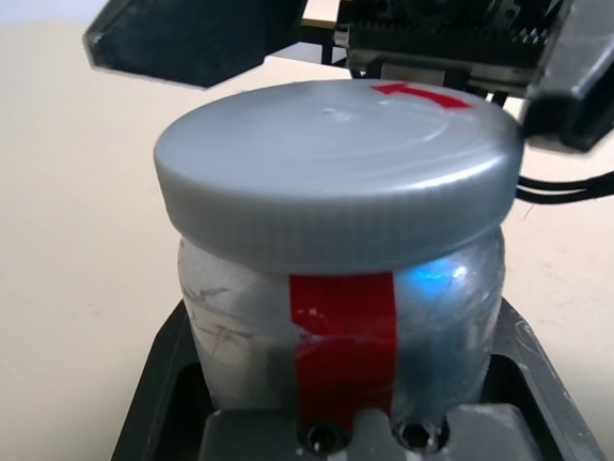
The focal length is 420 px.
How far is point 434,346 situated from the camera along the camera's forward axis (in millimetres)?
63

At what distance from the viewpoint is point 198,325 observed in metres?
0.072

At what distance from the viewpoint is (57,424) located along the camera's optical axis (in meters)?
0.179

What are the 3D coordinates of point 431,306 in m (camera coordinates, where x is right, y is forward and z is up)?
(0.018, 0.062, -0.011)

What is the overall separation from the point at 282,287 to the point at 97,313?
20.7 cm

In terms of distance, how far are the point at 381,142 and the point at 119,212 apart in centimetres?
28.7

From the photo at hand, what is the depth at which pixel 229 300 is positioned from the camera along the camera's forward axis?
0.065 metres

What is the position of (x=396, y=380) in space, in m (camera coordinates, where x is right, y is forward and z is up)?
(0.014, 0.063, -0.023)

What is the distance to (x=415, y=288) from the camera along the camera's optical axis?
0.200 feet

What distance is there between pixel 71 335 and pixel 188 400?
174 millimetres

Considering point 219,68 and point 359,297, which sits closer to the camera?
point 359,297

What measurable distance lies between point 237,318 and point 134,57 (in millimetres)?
74

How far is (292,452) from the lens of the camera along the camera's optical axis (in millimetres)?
56

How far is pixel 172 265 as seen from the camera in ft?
0.880

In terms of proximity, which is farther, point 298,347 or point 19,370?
point 19,370

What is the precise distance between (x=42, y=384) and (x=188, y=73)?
0.167m

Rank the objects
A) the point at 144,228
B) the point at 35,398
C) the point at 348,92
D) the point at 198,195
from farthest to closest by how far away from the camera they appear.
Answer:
the point at 144,228 → the point at 35,398 → the point at 348,92 → the point at 198,195

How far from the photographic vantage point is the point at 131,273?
259mm

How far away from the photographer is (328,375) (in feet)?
0.204

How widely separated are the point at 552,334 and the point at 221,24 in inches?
9.74

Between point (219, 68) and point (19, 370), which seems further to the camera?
point (19, 370)

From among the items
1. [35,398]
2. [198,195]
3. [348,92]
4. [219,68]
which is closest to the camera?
[198,195]

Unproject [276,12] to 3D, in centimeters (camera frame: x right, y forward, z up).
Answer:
(-0.9, 12.7, 6.5)
